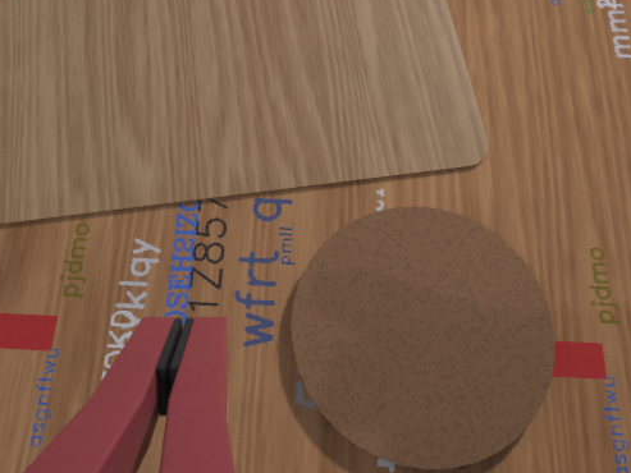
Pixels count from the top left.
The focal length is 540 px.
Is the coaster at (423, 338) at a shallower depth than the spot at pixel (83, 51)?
Yes.

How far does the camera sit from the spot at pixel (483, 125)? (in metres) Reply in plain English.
Looking through the camera, the spot at pixel (483, 125) is about 0.217 m away.

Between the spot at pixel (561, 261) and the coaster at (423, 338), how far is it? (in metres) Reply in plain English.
The real-world distance between the coaster at (423, 338) and the spot at pixel (561, 261) is approximately 0.060 m.

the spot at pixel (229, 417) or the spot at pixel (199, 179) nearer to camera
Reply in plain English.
Weighing the spot at pixel (229, 417) against the spot at pixel (199, 179) for camera distance, the nearer is the spot at pixel (229, 417).

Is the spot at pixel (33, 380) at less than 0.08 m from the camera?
No.

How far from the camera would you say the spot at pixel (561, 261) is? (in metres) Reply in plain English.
The distance between the lens and the spot at pixel (561, 261) is 0.201 m.

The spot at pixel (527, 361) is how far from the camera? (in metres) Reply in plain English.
Seen from the camera, the spot at pixel (527, 361) lies at a depth of 0.184 m.

